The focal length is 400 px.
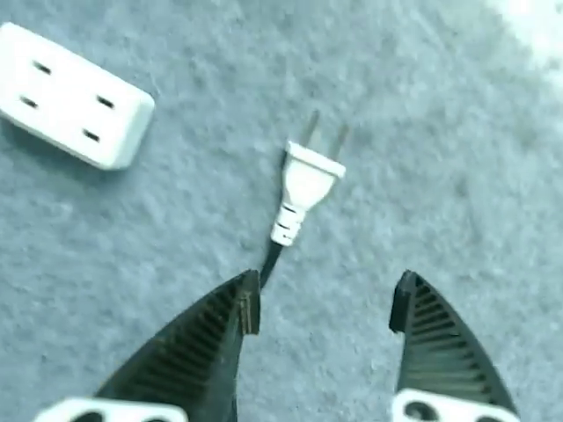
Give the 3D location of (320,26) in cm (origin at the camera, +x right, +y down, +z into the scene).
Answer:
(1.1, -7.0, 15.0)

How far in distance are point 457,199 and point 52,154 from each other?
161 millimetres

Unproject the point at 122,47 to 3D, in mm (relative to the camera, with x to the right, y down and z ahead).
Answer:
(-61, -59, 144)

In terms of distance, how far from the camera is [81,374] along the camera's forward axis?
16.5 centimetres

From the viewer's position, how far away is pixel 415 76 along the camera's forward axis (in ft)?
0.52

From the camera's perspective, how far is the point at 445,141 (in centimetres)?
16.3

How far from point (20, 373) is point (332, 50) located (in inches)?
7.10

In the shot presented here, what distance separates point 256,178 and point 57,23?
8.9 centimetres

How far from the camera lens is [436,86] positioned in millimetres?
159

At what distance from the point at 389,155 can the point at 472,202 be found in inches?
1.68

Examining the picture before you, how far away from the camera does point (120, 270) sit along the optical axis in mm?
159

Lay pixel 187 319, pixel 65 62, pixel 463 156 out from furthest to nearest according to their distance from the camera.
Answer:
pixel 463 156 → pixel 65 62 → pixel 187 319

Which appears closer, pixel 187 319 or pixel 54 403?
pixel 187 319

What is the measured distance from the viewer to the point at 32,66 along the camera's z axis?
0.12 meters

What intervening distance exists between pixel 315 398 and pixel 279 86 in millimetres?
136

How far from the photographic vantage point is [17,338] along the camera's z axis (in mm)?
159

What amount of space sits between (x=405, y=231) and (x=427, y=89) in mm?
59

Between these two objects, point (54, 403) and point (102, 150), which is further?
point (54, 403)

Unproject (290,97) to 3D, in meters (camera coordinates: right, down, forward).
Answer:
(-0.001, -0.044, 0.153)

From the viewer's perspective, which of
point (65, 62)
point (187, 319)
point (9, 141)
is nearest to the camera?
point (187, 319)

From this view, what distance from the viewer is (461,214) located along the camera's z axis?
17.0cm

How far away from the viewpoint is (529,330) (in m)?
0.18

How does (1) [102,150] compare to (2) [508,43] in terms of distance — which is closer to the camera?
(1) [102,150]
